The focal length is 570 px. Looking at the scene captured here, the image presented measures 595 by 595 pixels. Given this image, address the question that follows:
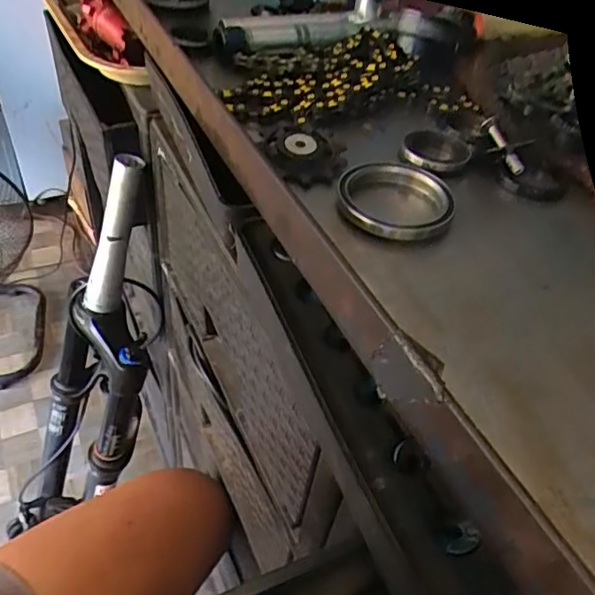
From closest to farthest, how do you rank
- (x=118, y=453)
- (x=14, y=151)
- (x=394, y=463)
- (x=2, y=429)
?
(x=394, y=463) < (x=118, y=453) < (x=2, y=429) < (x=14, y=151)

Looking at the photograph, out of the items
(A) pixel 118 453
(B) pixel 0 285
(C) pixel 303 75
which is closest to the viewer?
(C) pixel 303 75

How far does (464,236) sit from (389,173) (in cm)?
4.4

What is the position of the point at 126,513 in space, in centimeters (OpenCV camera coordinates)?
(-16.3, 20.5, 54.6)

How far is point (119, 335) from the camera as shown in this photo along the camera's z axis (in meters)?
0.665

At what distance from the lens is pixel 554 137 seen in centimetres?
30.0

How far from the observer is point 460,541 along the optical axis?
0.757ft

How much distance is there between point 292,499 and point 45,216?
1.438 metres

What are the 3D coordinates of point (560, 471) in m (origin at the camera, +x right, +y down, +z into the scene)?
(0.076, 0.050, 0.166)

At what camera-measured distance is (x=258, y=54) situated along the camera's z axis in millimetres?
333

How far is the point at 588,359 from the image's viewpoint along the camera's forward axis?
0.663 feet

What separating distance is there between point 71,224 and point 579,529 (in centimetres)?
163.1

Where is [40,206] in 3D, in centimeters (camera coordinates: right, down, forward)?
(-72.4, -25.5, 161.8)

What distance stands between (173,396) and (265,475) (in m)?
0.395

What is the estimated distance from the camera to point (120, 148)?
557 mm

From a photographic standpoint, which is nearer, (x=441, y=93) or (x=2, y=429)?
(x=441, y=93)

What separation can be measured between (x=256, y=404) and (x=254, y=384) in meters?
0.017

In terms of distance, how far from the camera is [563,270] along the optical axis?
237 millimetres

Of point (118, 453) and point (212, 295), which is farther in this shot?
point (118, 453)

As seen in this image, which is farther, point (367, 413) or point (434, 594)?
point (367, 413)

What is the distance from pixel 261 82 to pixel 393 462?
0.684ft

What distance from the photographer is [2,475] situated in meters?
1.063

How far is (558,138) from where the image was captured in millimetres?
299
